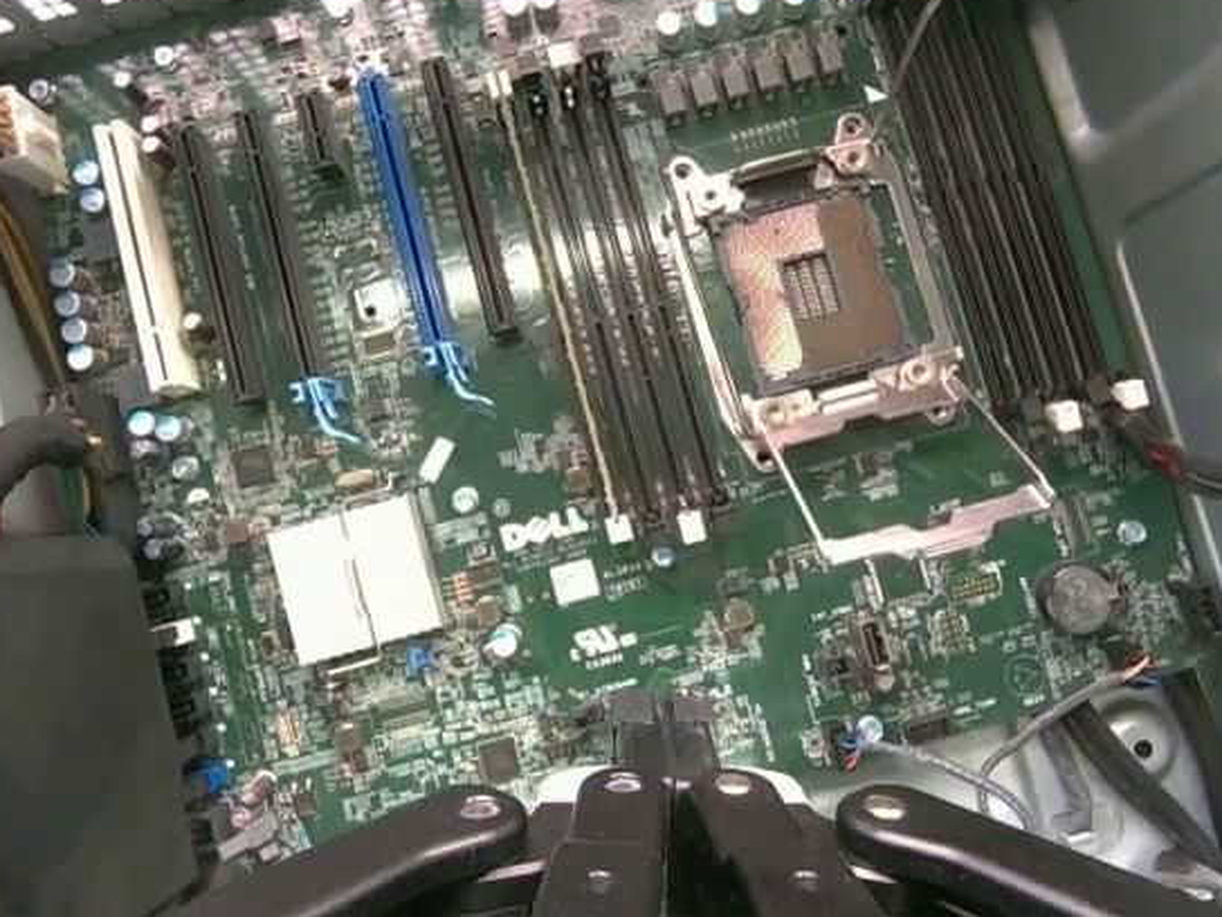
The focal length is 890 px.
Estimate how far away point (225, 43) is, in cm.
28.7
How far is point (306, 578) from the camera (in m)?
0.263
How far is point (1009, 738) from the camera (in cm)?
26.8
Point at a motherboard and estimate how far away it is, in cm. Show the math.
Location: (839, 491)
Endpoints: (143, 490), (1083, 223)
Size in pixels = √((1083 − 143)² + (490 − 223)²) = 977 px
True size ≈ 30.8 cm
Distance = focal length × true size / size in pixels = 890 × 30.8 / 977 = 28.1 cm
